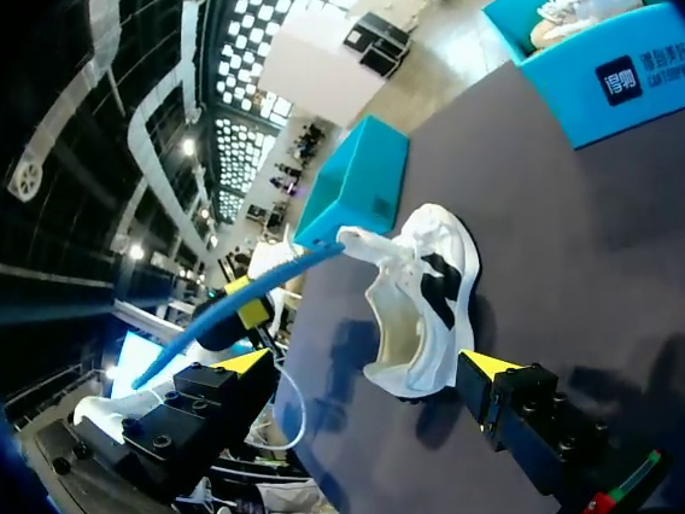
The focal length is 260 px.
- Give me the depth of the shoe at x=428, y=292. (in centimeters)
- It's about 27.0 cm away.
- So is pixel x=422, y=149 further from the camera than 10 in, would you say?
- Yes
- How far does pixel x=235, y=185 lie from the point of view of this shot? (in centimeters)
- 765.2 cm from the camera.
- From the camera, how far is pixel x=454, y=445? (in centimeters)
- I'd say 22.1 cm.
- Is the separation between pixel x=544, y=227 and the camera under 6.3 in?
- No
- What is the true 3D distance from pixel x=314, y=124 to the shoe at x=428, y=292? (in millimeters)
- It comes to 7194 mm.
